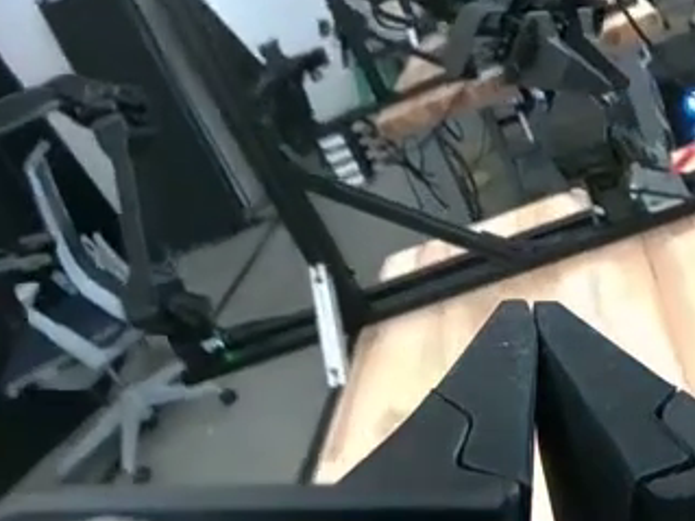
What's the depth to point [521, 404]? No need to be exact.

Somewhere near 7cm.

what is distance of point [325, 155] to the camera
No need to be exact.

Looks like 213cm.

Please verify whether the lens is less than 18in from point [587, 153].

nope

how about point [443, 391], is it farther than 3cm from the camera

yep

